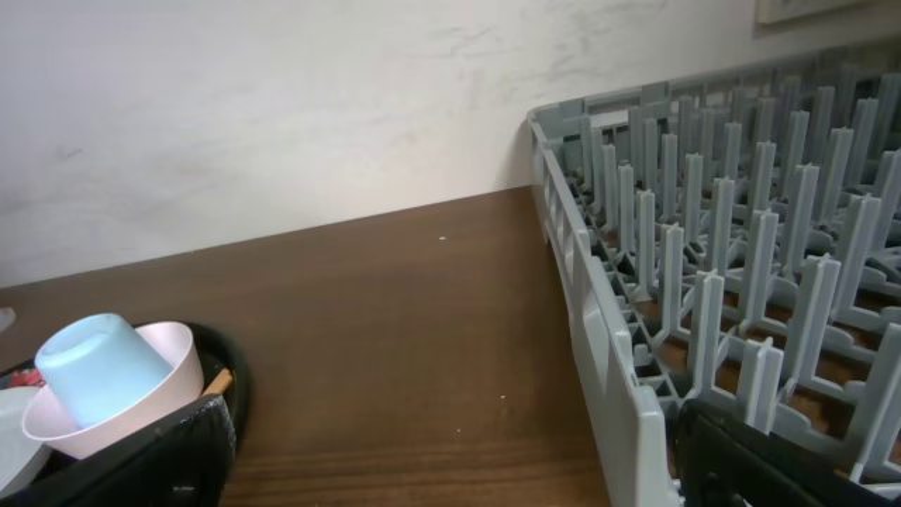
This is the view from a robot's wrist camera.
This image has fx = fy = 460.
Hey, are your fingertips off to the left of the bowl seen at (51, 428)? Write 1 for yes and 0 for no.
Answer:
0
After the gripper moves 0.089 metres in its pointing direction, are the fingertips short of the point level with the cup? Write 1 for yes and 0 for no.
Answer:
1
What should the robot do to move the cup seen at (102, 366) to where the bowl seen at (51, 428) is? Give the distances along the camera's left/right, up/down and forward/back. Answer in meters. Positive means right and up and forward.
Answer:
-0.037, -0.044, +0.001
